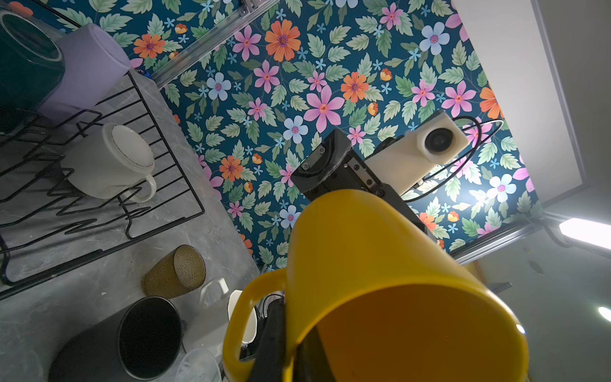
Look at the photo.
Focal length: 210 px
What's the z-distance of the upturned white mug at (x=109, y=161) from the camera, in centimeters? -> The upturned white mug at (x=109, y=161) sits about 29.3 centimeters away.
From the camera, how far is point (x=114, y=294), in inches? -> It's about 12.3 inches away.
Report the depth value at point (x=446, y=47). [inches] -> Close to 26.3 inches.
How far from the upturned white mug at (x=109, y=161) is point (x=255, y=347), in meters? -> About 0.430 meters.
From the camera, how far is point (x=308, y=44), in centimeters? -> Looks like 70.7 centimeters.
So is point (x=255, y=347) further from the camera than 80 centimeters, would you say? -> No.
